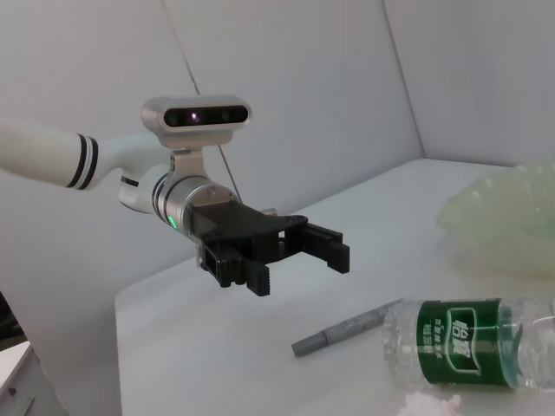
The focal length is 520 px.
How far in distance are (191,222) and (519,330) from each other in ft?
0.832

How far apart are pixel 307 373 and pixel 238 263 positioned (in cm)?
15.7

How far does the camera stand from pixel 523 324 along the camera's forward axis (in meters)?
0.336

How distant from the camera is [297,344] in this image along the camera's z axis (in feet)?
1.582

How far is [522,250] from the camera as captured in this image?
1.544ft

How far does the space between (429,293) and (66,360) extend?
644mm

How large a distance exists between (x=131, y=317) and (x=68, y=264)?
194 mm

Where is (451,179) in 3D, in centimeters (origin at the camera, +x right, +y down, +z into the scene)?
(26.1, -4.6, 81.9)

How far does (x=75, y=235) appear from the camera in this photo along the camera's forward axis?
846 millimetres

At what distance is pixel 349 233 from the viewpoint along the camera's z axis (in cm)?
74.8

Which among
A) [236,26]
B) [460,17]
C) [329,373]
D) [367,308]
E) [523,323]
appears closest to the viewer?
[523,323]

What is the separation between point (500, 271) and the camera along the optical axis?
1.666ft

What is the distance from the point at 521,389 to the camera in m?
0.340

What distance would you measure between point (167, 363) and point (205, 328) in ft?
0.210

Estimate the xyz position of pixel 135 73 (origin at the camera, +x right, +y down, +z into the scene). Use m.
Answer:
(-0.234, -0.216, 0.838)

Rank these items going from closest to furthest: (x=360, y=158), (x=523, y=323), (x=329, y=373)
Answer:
(x=523, y=323) → (x=329, y=373) → (x=360, y=158)

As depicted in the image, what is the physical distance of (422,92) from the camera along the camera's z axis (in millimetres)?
928

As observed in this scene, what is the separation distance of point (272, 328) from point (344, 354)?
113 millimetres

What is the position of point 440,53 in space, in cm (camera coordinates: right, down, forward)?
(24.8, -24.7, 83.7)

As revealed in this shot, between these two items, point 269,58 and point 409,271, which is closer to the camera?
point 409,271

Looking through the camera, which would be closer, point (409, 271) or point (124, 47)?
point (409, 271)

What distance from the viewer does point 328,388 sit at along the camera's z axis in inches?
16.79

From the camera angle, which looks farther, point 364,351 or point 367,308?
point 367,308
